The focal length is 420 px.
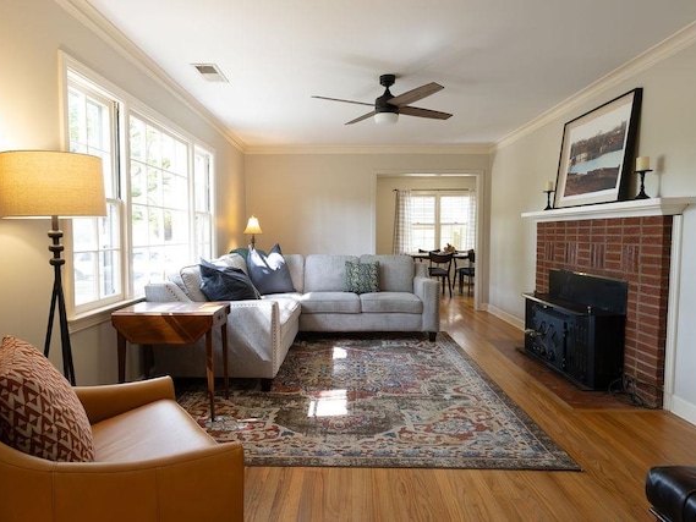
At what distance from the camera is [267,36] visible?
2.79 meters

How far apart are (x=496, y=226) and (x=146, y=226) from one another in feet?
15.2

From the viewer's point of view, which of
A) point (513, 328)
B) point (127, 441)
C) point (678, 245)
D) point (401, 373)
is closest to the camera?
point (127, 441)

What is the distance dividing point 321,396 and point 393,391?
0.53 m

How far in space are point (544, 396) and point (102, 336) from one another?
9.98 ft

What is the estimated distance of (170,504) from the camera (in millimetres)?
1078

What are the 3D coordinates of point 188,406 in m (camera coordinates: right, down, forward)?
(-1.07, 0.98, 2.83)

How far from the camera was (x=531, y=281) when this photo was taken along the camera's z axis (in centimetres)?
491

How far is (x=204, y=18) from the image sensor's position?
8.41ft

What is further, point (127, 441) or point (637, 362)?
point (637, 362)

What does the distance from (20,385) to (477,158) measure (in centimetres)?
628

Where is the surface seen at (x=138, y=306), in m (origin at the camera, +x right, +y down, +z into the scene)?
(-1.35, 0.29, 2.70)

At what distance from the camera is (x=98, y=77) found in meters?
2.57

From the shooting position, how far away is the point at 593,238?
3537 millimetres

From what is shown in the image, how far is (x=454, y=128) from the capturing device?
5.29 metres

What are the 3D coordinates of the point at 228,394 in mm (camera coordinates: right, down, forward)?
(-855, 950, 3000)

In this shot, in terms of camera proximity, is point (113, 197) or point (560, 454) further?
point (113, 197)

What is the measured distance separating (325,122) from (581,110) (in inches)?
104

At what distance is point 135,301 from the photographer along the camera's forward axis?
3.04m

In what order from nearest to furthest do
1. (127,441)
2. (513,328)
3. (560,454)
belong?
(127,441)
(560,454)
(513,328)

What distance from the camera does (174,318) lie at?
249 centimetres

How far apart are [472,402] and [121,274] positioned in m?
2.60
